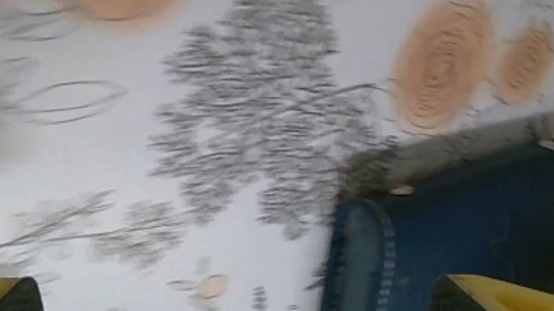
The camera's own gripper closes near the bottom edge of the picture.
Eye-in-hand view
Query: How far do I shift left or right to line up with the dark navy stitched cover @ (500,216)?
[A] 0.08 m to the left [B] 0.08 m to the right
Result: [B] 0.08 m to the right
Query: distance from camera to the dark navy stitched cover?
[A] 0.05 m [B] 0.18 m [C] 0.09 m
Result: [B] 0.18 m
